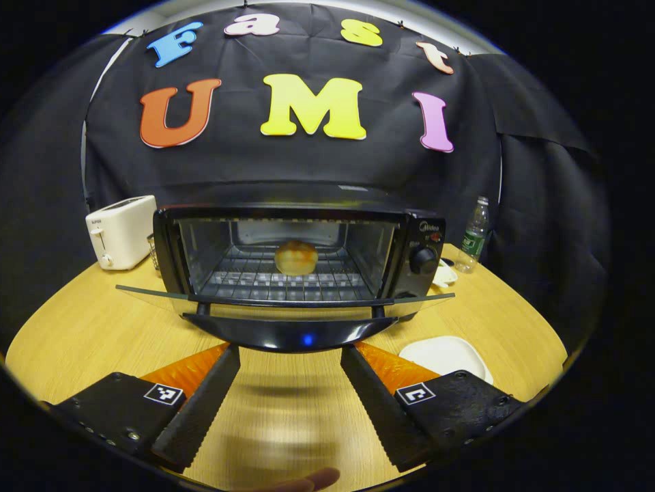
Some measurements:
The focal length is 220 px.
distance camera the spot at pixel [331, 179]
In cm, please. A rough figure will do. 59cm
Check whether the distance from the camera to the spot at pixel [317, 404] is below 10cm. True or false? False
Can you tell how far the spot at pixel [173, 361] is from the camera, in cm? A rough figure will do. 18cm
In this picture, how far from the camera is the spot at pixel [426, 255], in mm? 216mm
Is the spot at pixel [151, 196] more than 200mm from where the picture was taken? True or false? True
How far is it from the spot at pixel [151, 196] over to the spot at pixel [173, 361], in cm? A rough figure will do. 48cm
